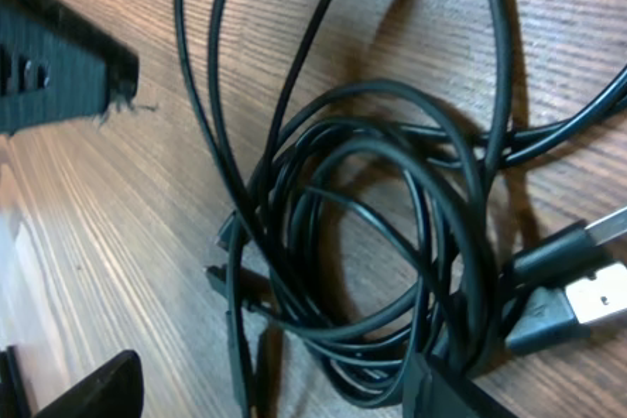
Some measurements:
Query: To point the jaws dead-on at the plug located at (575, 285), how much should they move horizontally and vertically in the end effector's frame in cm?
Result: right: 6.7 centimetres and up: 1.2 centimetres
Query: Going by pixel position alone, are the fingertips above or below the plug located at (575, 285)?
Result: below
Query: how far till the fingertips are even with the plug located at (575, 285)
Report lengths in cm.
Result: 1.5 centimetres
